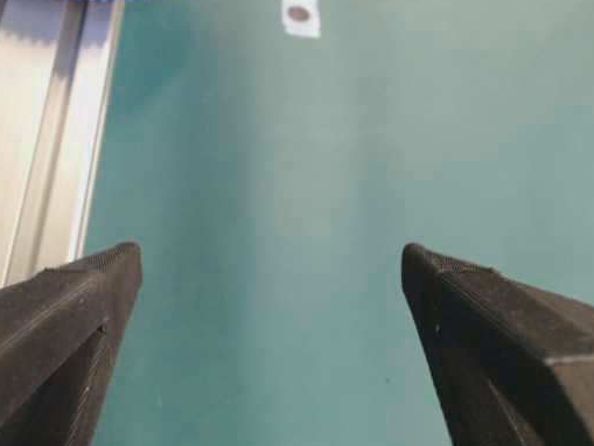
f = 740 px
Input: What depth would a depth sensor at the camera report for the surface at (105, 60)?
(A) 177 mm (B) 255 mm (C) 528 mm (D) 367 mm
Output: B
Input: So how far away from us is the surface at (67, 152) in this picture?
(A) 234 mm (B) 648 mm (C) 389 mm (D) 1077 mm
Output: A
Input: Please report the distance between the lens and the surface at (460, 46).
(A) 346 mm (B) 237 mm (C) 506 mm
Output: A
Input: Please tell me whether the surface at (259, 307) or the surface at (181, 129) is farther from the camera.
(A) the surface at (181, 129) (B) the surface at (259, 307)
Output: A
